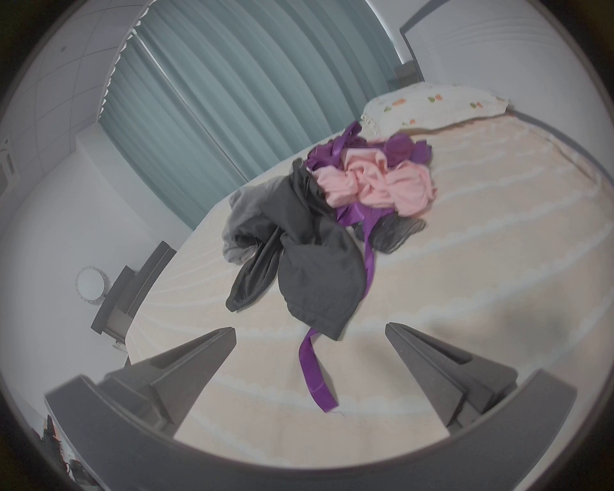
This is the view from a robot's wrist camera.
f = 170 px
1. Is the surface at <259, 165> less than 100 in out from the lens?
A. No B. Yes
B
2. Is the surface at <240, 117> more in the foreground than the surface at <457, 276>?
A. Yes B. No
B
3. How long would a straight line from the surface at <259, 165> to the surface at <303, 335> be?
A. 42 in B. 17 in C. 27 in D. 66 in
D
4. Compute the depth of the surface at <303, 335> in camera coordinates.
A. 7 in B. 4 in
A
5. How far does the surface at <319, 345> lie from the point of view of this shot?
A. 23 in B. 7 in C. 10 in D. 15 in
B
